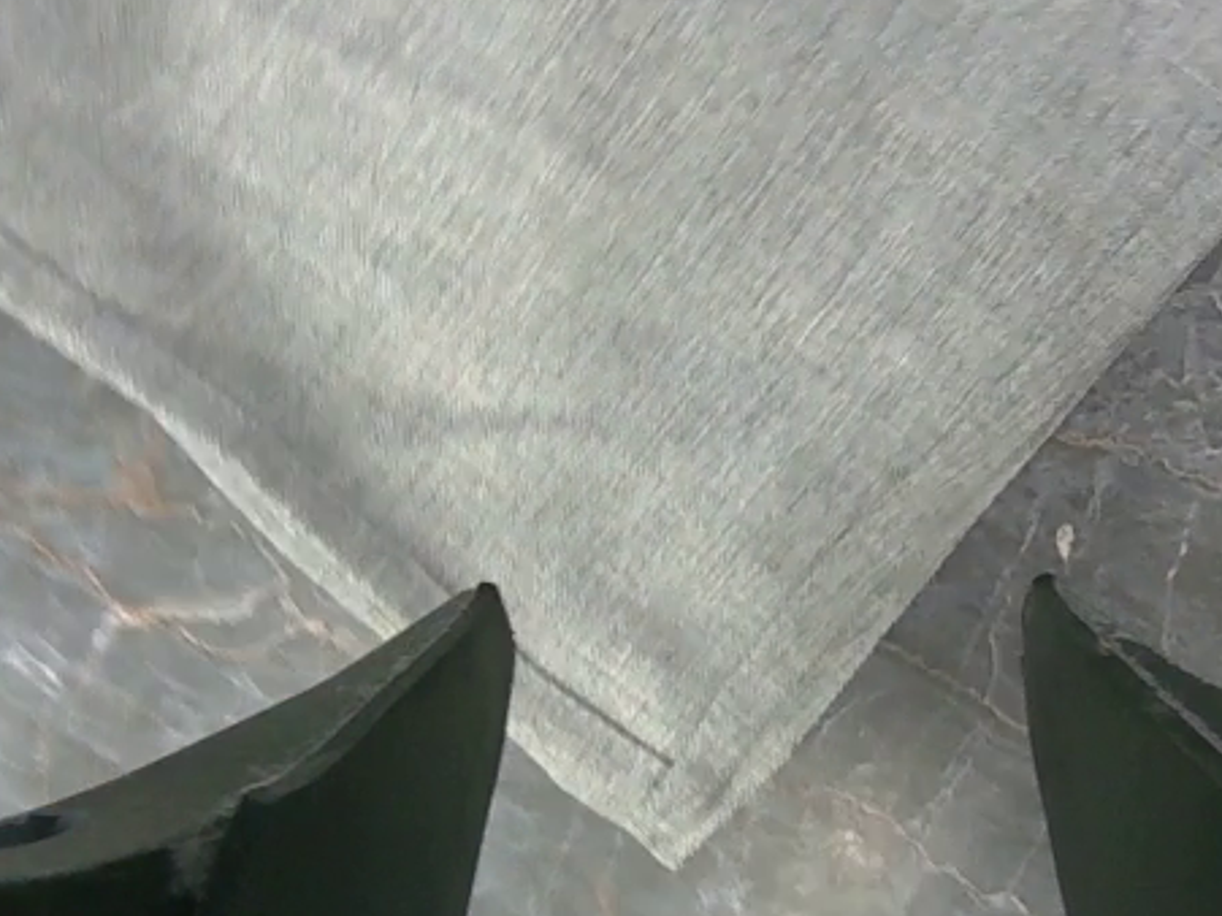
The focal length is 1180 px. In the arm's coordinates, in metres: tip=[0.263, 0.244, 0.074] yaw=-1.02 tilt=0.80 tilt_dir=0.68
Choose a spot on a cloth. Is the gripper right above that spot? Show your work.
Cloth: at (611, 180)
Spot straight below the gripper: (816, 538)
Gap right in the picture ≈ -0.037 m
Gap up in the picture ≈ 0.065 m
Picture right, in the arm's axes = (cos(yaw), sin(yaw)) = (cos(-1.02), sin(-1.02)) = (0.523, -0.852)
Picture up, in the arm's axes = (-sin(yaw), cos(yaw)) = (0.852, 0.523)
Move = gap right × picture right + gap up × picture up = -0.037 × (0.523, -0.852) + 0.065 × (0.852, 0.523) = (0.036, 0.066) m
Target = tip + move = (0.263, 0.244) + (0.036, 0.066) = (0.299, 0.310) m
Length of the move = √(0.036² + 0.066²) = 0.075 m
Lined up (within 0.02 m)? 0.075 ≥ 0.02, so no
